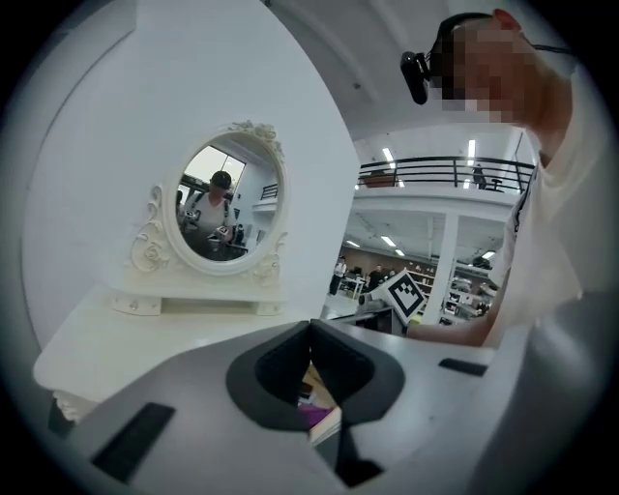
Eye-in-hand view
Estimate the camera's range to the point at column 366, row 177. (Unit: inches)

123.3 in

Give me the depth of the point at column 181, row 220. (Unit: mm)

448 mm

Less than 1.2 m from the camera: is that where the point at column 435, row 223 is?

no

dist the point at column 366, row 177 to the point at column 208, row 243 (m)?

3.545 m

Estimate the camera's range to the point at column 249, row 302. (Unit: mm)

658 mm

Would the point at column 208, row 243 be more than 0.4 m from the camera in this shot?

yes

